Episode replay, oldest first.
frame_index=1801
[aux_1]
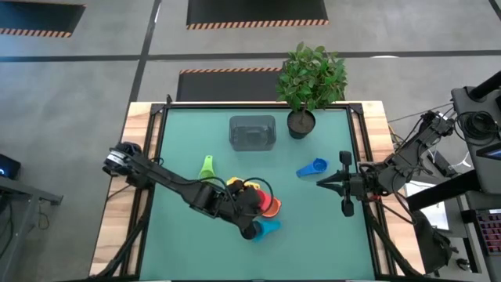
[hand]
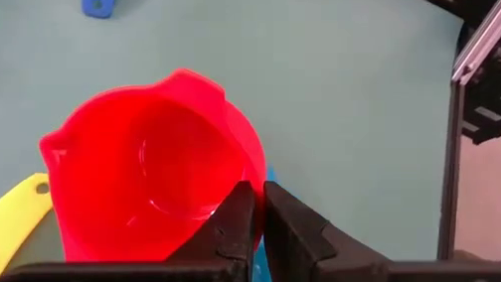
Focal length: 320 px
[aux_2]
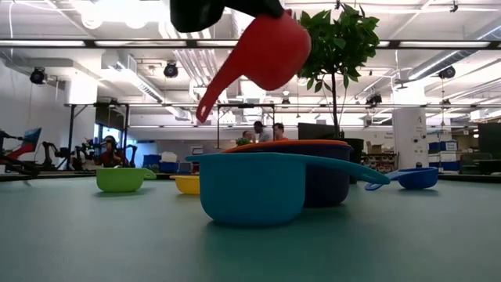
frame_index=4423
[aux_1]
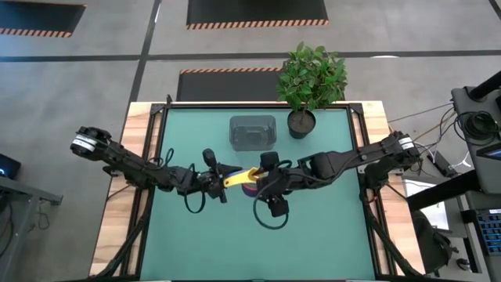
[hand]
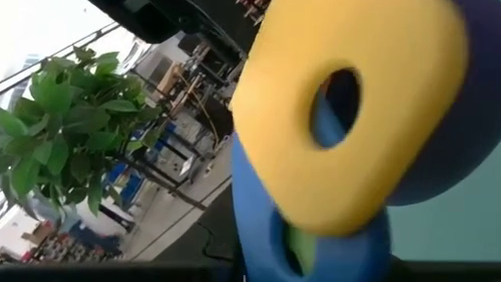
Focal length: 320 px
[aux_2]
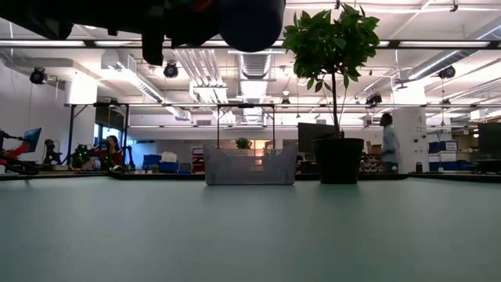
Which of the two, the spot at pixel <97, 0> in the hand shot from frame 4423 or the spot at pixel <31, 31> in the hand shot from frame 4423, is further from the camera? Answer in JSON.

{"result": "spot at pixel <31, 31> in the hand shot from frame 4423"}

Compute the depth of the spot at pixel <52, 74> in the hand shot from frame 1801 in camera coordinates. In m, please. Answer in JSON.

{"result_m": 0.269}

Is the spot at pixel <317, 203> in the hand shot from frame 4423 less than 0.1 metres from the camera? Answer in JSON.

{"result": true}

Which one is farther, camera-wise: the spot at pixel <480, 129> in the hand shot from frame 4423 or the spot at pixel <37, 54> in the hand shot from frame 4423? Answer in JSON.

{"result": "spot at pixel <37, 54> in the hand shot from frame 4423"}

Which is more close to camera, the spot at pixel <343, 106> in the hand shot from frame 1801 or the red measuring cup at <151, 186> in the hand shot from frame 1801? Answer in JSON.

{"result": "red measuring cup at <151, 186> in the hand shot from frame 1801"}

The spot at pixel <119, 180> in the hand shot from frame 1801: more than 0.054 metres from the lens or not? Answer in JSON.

{"result": true}

